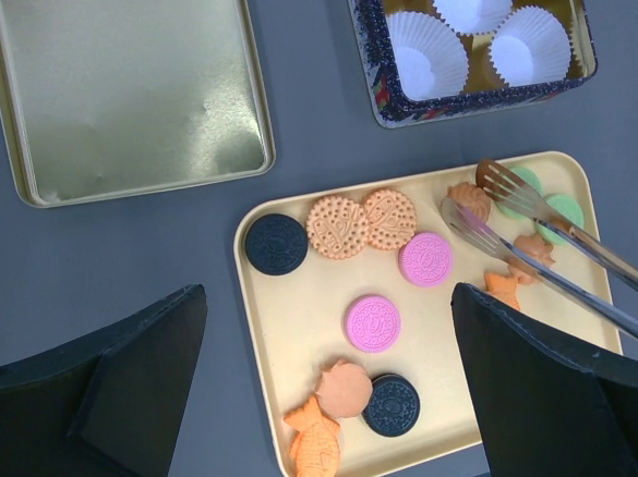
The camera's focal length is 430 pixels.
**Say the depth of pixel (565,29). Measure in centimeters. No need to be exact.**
34 cm

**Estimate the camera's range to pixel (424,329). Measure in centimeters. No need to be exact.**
34 cm

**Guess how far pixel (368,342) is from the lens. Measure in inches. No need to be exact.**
13 in

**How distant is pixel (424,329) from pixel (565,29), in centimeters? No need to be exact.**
27 cm

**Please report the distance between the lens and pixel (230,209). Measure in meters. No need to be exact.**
0.32 m

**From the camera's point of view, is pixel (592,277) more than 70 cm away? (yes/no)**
no

